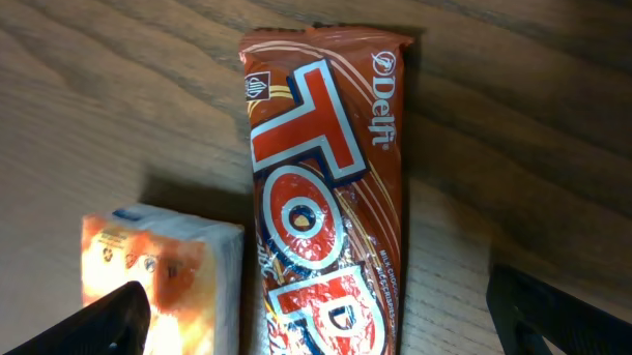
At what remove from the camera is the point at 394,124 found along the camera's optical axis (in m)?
0.092

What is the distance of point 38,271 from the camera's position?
0.524ft

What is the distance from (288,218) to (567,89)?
85 millimetres

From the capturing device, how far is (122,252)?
10.8cm

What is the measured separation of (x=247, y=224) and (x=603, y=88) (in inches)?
4.52

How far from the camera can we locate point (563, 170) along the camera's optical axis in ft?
0.312

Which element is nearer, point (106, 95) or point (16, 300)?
point (106, 95)

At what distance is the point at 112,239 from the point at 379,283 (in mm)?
88

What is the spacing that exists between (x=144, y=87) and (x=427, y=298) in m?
0.128

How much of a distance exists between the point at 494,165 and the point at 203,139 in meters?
0.098

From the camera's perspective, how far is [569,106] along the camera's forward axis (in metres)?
0.093

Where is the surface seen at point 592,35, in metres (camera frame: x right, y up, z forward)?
(0.072, 0.037, 0.089)

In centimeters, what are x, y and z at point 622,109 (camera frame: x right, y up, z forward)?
(8.0, 1.8, 9.0)

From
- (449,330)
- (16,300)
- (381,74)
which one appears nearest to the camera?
(381,74)

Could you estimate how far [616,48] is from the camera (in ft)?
0.288

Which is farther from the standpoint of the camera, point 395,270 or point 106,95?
point 106,95

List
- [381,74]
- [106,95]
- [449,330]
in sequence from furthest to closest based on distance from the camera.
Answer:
[106,95], [449,330], [381,74]

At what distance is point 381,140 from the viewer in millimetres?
92

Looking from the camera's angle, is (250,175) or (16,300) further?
(16,300)

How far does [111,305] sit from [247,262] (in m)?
0.057

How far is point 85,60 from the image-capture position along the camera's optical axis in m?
0.132

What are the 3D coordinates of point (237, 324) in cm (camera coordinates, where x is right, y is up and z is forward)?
(-3.0, -5.7, 12.8)

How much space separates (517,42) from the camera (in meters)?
0.093
